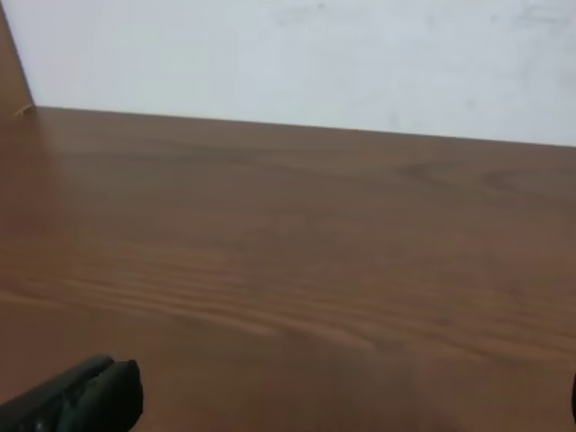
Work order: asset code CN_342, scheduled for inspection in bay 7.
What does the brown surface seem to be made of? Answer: It seems to be made of wood, or something with a wood-grain finish.
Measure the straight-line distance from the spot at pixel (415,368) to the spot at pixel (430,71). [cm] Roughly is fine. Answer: About 37 centimeters.
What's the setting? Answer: A bare brown tabletop by a pale wall
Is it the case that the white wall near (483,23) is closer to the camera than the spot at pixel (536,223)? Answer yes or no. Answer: No.
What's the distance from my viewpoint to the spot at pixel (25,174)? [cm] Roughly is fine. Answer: About 56 centimeters.
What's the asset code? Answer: The asset code is CN_342.
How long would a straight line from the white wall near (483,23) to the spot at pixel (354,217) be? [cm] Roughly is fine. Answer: About 27 centimeters.
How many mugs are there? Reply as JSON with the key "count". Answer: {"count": 0}
